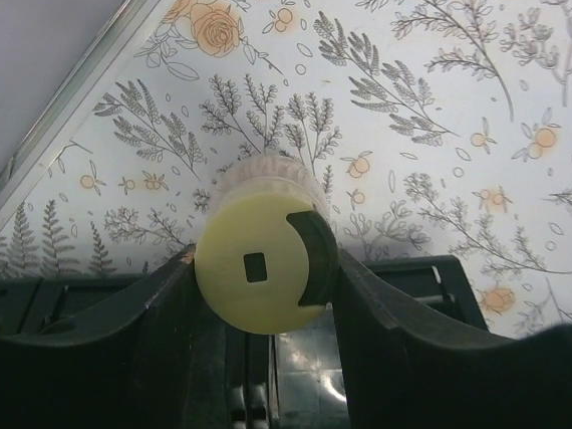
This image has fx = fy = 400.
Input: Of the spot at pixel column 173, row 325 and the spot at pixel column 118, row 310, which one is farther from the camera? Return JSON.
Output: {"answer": "spot at pixel column 173, row 325"}
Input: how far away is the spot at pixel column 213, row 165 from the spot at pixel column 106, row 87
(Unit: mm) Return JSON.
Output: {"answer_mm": 81}
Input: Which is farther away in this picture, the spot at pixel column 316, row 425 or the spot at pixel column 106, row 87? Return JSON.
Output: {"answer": "spot at pixel column 316, row 425"}
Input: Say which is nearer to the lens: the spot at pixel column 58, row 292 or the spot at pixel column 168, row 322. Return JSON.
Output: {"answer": "spot at pixel column 168, row 322"}
